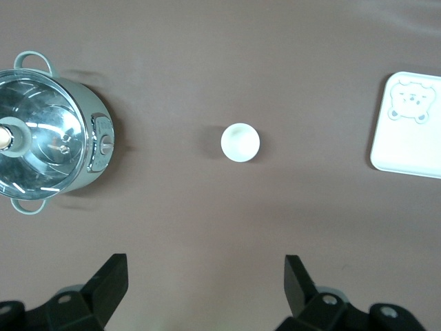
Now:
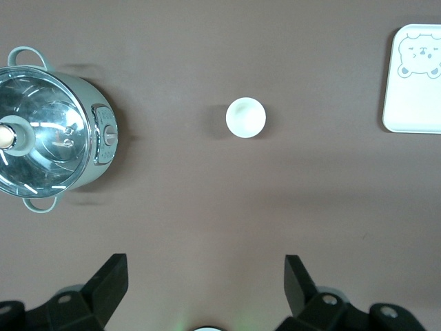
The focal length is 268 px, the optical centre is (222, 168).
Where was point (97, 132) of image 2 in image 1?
[94, 140]
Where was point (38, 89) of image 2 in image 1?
[39, 92]
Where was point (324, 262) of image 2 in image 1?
hidden
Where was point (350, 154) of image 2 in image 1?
[337, 186]
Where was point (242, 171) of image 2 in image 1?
[231, 191]
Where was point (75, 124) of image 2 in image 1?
[72, 129]
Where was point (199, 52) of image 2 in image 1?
[202, 73]
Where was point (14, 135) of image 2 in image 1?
[11, 137]
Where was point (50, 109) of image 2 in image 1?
[49, 112]
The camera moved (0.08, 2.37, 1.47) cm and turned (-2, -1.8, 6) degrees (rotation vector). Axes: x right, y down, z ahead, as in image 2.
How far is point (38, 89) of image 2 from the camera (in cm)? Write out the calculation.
In image 1: (39, 92)
Lens distortion: small
With the camera's turn undone = (39, 92) rotated by (2, 1.8, -6) degrees = (42, 103)
Disparity in y = 103 - 89 = 14 px
Pixels from centre = 103 - 168 = -65 px
Depth = (focal length · move down - pixels from centre · move ahead) / disparity = (268 · 2.37 - (-65) · 1.47) / 14 = (635.16 - (-95.55)) / 14 = 730.71 / 14 = 52.2 cm
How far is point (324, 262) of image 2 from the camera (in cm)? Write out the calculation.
In image 1: hidden, so can't triangulate
Estimated depth ≈ 65.3 cm
